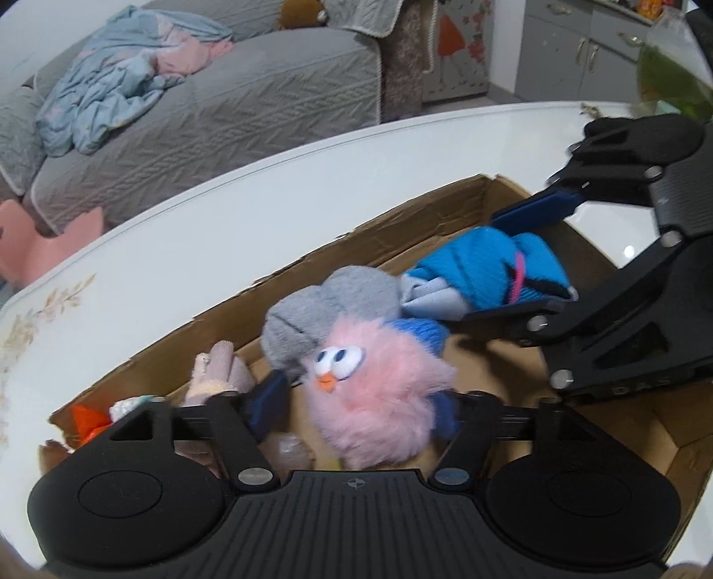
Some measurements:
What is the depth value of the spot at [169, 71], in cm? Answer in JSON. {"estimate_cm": 74.7}
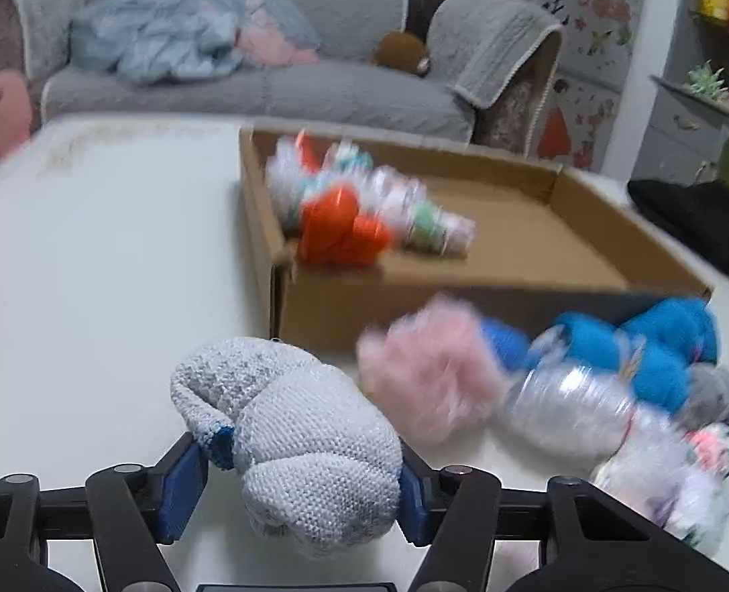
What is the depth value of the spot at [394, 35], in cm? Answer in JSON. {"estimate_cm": 162.2}
